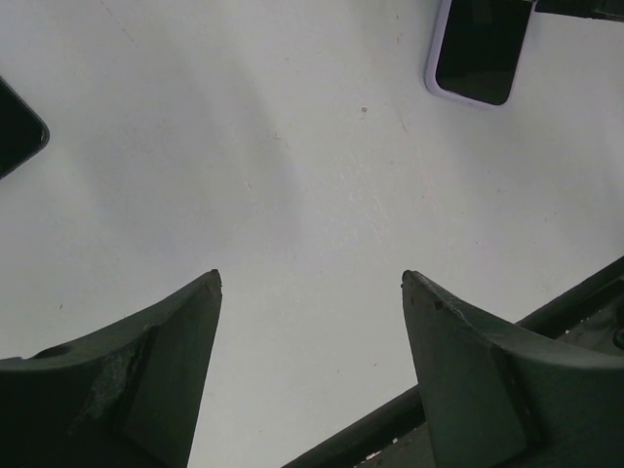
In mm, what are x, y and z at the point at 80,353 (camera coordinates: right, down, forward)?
(-46, 23, 75)

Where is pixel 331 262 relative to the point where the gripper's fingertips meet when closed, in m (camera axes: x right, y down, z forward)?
(0.014, 0.003, 0.155)

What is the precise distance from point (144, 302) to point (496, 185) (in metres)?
0.303

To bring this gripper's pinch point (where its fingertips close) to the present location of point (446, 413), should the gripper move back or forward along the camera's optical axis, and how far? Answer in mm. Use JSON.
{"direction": "back", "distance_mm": 47}

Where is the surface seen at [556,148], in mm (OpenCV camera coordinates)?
(219, -80, 344)

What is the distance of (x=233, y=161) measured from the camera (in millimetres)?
268

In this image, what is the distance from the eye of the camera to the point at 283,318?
0.303 meters

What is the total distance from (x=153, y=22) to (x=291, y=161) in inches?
4.85

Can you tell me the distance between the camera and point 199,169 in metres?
0.263

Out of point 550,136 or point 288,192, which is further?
point 550,136

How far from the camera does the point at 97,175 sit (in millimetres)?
246

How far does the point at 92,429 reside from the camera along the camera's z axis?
0.066 meters

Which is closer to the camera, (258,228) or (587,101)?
(258,228)

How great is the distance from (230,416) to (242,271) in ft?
0.403

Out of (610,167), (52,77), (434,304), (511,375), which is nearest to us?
(511,375)

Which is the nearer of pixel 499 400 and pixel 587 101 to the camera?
pixel 499 400

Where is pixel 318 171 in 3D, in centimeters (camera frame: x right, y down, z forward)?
(0.2, -5.0, 28.7)

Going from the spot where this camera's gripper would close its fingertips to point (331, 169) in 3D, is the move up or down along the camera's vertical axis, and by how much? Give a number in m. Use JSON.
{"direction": "up", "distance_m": 0.069}

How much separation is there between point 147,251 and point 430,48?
0.851 ft

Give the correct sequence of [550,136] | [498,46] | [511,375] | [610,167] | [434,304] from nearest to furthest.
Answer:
[511,375] → [434,304] → [498,46] → [550,136] → [610,167]

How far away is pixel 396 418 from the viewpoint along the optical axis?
0.359m

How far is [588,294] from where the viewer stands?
15.63 inches

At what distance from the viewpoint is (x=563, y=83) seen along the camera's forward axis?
33.1 centimetres

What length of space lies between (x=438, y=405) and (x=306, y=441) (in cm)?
26.2

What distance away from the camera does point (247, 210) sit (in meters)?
0.278

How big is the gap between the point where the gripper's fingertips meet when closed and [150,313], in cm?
6.3
